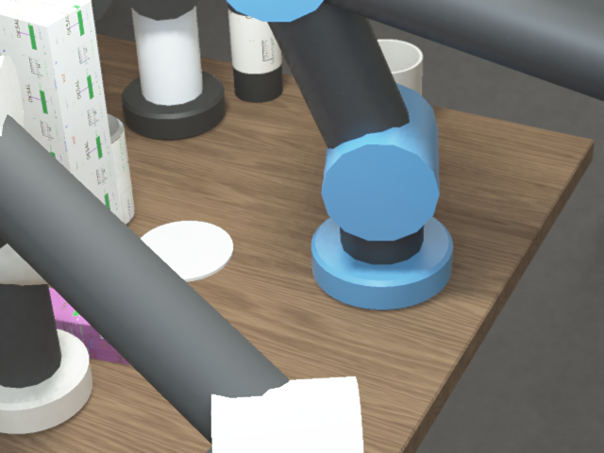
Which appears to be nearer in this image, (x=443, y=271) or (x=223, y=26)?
(x=443, y=271)

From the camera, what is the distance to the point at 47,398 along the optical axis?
3.507ft

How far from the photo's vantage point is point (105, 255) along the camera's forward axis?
81.8 centimetres

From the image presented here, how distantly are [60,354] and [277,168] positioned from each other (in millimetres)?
402

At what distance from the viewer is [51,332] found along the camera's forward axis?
3.526ft

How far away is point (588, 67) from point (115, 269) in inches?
15.68

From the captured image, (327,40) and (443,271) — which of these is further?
(443,271)

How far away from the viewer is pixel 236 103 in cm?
154.4

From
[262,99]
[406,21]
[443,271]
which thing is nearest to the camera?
[406,21]

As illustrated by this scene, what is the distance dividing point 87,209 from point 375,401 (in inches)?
14.69

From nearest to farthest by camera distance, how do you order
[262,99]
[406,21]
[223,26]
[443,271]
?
[406,21] → [443,271] → [262,99] → [223,26]

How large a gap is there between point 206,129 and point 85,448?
1.696 ft

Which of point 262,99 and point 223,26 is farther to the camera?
point 223,26

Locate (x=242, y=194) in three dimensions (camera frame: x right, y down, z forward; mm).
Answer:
(-65, -34, 1377)

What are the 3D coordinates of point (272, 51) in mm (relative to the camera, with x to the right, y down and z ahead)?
(-35, -208, 1511)

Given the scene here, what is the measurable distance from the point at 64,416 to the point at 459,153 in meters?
0.57

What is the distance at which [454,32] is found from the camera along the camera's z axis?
1001 mm

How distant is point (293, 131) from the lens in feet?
4.87

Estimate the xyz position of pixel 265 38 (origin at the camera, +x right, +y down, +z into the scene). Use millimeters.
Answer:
(-43, -222, 1496)

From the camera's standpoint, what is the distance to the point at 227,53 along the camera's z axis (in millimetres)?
3151

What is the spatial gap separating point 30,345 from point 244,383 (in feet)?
1.08

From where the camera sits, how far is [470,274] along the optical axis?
1.25m

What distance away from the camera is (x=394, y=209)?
1.15 meters
